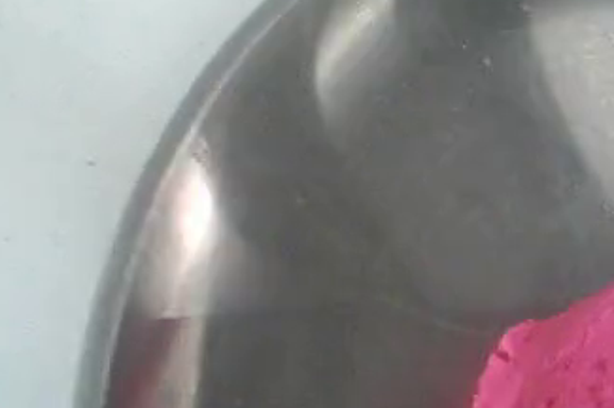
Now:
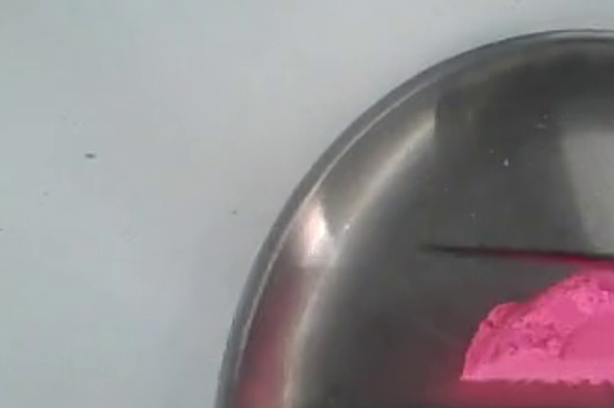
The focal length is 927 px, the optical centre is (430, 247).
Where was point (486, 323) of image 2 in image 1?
moved
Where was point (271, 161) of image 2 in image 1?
[141, 80]
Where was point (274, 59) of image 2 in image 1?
out of view
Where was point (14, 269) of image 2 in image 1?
out of view
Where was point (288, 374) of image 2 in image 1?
out of view
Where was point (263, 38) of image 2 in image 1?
out of view
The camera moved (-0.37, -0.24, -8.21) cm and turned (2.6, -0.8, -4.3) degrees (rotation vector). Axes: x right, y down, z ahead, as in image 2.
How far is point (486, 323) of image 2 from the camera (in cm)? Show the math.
Same point in image 1: it moved, so can't triangulate
Depth ≈ 23.7 cm
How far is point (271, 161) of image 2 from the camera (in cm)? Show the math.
Same point in image 1: (141, 80)
Lens distortion: small
Corrected for the turn = (141, 80) rotated by (-2.6, 0.8, 4.3) degrees = (169, 103)
Parallax in x = 169 - 271 = -102 px
Pixels from centre = 169 - 430 = -261 px
Depth = (focal length × move right - pixels from centre × move ahead) / parallax = (927 × (-0.37) - (-261) × (-8.21)) / (-102) = (-342.99 - 2142.81) / (-102) = -2485.8 / (-102) = 24.4 cm
